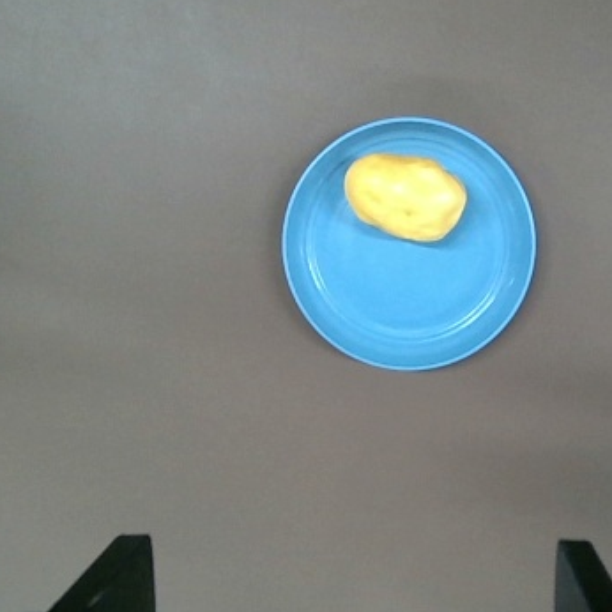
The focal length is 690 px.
Q: Let's figure out how wide the light-blue plate is. Tell me briefly.
A: Somewhere near 198 mm.
Q: 27 mm of clearance, enough for the potato?
A: no
Q: Estimate depth: the light-blue plate. Tell me briefly.
A: 556 mm from the camera.
Q: What is the length of the potato at its widest or tallest, whichever is longer? Tell me briefly.
A: close to 88 mm
Q: depth of the potato
Tell me briefly.
A: Looks like 496 mm.
